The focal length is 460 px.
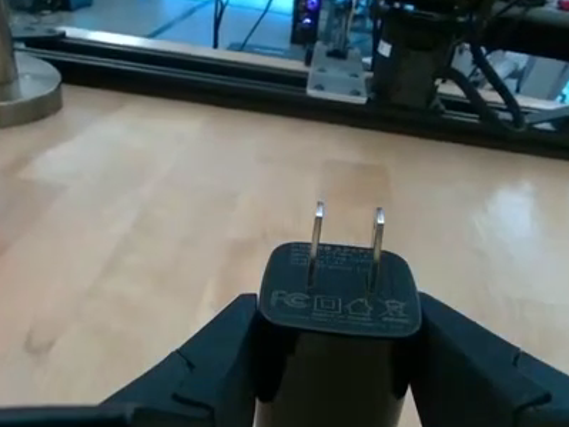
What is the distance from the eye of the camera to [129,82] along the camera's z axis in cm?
39.2

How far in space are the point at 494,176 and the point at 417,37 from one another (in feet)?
0.41

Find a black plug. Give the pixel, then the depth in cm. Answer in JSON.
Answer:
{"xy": [337, 352], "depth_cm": 8.2}

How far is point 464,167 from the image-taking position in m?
0.34

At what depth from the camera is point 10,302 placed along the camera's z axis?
184 mm

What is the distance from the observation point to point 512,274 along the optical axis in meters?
0.24

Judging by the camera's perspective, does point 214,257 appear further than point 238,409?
Yes

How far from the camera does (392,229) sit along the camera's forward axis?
0.26 metres

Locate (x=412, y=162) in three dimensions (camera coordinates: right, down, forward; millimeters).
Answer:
(95, -38, 344)

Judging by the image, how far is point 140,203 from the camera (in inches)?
10.04

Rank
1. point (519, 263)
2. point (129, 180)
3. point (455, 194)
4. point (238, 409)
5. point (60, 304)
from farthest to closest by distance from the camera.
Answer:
point (455, 194), point (129, 180), point (519, 263), point (60, 304), point (238, 409)

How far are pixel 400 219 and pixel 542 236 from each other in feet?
0.29

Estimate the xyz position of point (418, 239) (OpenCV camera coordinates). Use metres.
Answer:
(0.075, 0.014, 0.257)

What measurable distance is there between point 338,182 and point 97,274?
6.37 inches

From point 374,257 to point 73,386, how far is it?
120mm

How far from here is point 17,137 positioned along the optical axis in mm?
303

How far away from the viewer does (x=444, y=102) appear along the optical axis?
41.8 centimetres

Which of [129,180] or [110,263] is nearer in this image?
[110,263]
